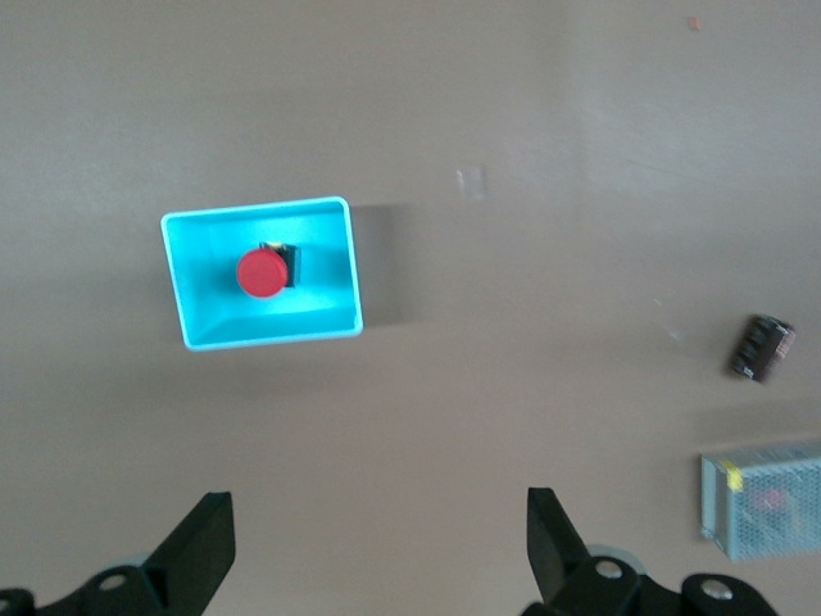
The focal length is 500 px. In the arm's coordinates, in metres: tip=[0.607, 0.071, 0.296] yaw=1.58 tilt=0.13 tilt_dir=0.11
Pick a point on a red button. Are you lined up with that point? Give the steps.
Red button: pixel (261, 270)
Spot straight below the gripper: (398, 309)
Gap right in the picture ≈ -0.102 m
Gap up in the picture ≈ 0.049 m
Picture right, in the arm's axes = (cos(yaw), sin(yaw)) = (cos(1.58), sin(1.58)) = (-0.009, 1.000)
Picture up, in the arm's axes = (-sin(yaw), cos(yaw)) = (-1.000, -0.009)
Move = gap right × picture right + gap up × picture up = -0.102 × (-0.009, 1.000) + 0.049 × (-1.000, -0.009) = (-0.048, -0.102) m
New position = tip + move = (0.607, 0.071) + (-0.048, -0.102) = (0.559, -0.031) m
Length of the move = √((-0.048)² + (-0.102)²) = 0.113 m
Lined up (within 0.02 m)? 0.113 ≥ 0.02, so no
